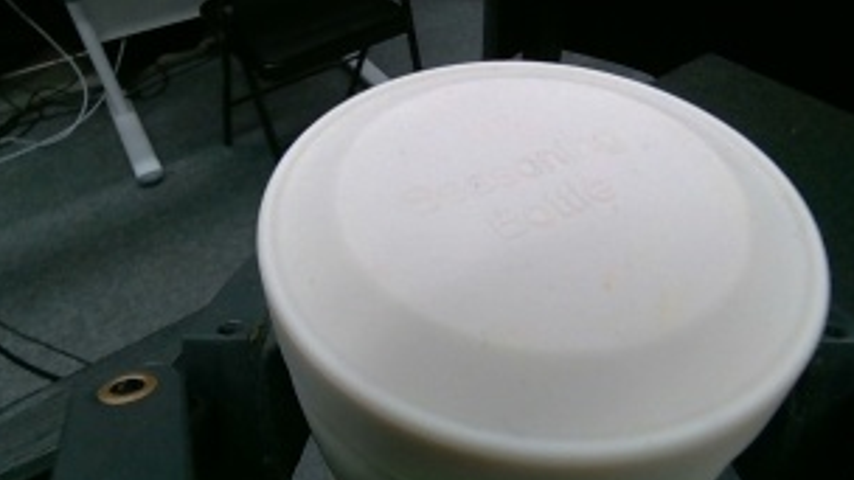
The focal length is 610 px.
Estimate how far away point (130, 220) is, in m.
1.72
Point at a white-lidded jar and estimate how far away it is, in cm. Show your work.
Pixel: (543, 262)
Endpoints: (274, 321), (825, 315)
Span in the image = sqrt((825 - 274)^2 + (321 - 315)^2) = 551 px
True span: about 5.7 cm
Distance = focal length * true span / span in the image = 610 * 5.7 / 551 = 6.3 cm
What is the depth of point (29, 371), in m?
1.34
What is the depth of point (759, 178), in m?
0.08
